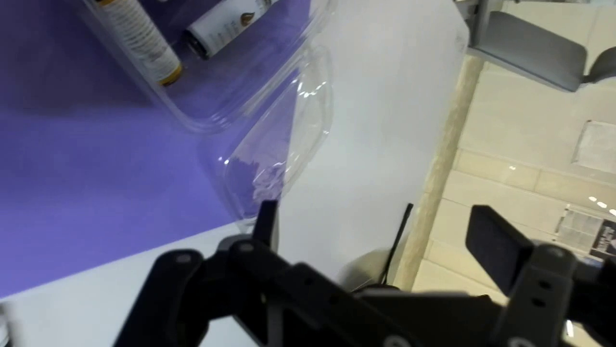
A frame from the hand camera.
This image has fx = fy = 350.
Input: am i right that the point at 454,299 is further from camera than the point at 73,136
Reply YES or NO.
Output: NO
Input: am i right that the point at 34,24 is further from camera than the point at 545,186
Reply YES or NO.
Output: NO
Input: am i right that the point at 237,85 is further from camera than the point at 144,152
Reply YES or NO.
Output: YES
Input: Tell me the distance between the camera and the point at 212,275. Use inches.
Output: 4.3 inches
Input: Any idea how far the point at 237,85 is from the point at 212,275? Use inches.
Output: 9.0 inches
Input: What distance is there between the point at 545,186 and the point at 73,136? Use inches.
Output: 175.4 inches
